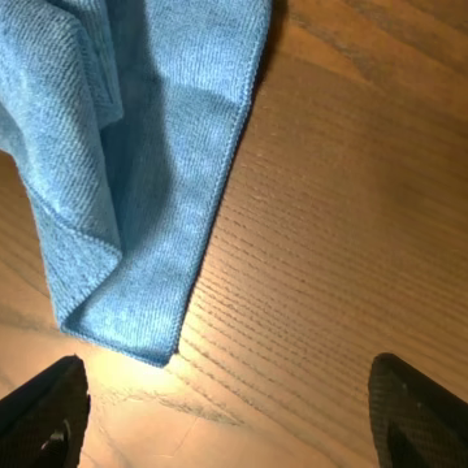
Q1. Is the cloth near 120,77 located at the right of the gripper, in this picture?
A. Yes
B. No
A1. B

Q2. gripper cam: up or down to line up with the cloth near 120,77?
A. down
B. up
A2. B

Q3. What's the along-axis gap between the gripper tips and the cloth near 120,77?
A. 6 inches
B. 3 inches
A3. A

